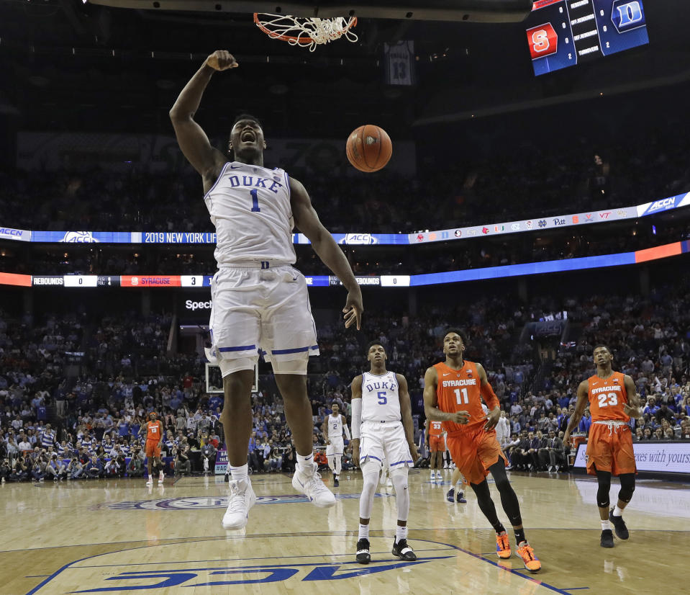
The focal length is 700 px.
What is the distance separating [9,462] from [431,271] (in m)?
21.1

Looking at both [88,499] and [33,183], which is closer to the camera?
[88,499]

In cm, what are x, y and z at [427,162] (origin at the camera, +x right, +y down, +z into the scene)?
(436, -717, 3731)

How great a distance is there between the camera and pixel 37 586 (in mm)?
5609

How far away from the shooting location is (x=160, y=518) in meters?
10.5

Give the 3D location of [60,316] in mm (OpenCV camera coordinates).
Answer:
(-13109, 879, 32375)

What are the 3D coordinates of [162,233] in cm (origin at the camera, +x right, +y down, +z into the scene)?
(-835, -292, 3219)

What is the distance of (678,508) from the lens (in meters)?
9.95

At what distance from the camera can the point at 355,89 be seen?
3503 centimetres

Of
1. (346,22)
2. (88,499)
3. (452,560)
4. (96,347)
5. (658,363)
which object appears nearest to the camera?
(452,560)

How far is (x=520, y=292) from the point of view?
34.8 metres

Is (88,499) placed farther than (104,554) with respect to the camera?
Yes

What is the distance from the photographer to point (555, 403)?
23.0 meters

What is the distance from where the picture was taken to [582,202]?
32750 mm

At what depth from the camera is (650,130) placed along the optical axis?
3331 centimetres

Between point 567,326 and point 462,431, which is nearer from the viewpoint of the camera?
point 462,431

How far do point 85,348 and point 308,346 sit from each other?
29.0m

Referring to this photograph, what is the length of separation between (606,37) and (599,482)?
987 inches

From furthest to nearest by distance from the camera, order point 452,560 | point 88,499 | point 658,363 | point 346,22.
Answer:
point 658,363, point 88,499, point 346,22, point 452,560

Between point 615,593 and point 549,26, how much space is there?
93.9 feet

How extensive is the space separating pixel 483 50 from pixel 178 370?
2046 cm

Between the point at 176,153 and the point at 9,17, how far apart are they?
934 centimetres

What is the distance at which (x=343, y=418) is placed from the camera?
16578 mm
